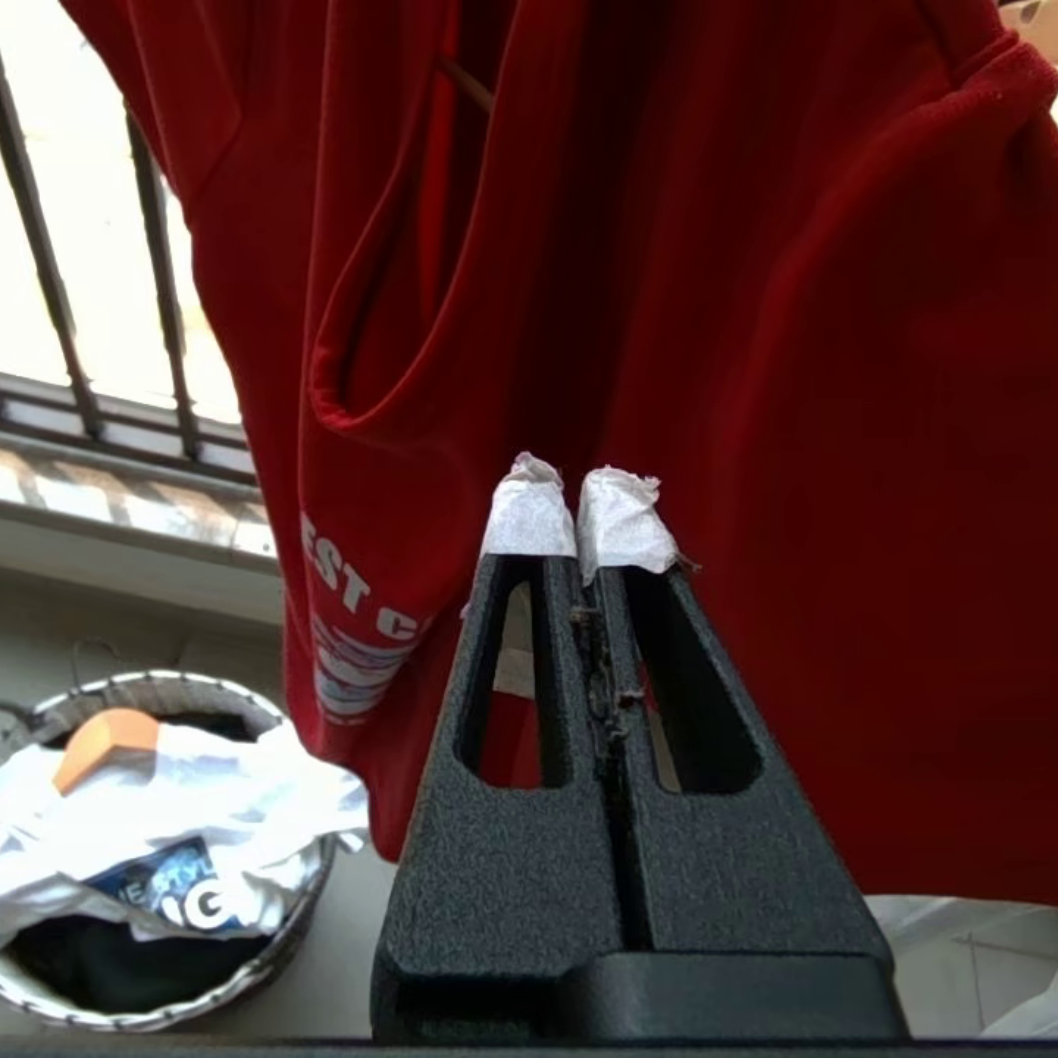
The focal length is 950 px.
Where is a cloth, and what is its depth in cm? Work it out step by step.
Position in the image: (169, 850)
Opposite edges: (124, 759), (132, 934)
Apparent span = √((132 − 124)² + (934 − 759)²) = 175 px
True span ≈ 17.0 cm
Distance = focal length × true span ÷ apparent span = 950 × 17.0 ÷ 175 = 92.3 cm
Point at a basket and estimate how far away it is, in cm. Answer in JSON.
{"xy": [163, 692], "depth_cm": 101.5}
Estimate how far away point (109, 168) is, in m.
0.933
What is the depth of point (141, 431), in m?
1.200
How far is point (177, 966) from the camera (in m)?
0.874
